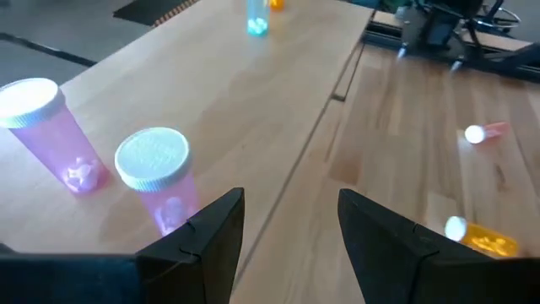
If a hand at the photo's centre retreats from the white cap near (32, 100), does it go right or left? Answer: right
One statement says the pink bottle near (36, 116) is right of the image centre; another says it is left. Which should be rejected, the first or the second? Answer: the first
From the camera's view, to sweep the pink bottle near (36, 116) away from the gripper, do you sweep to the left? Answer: yes
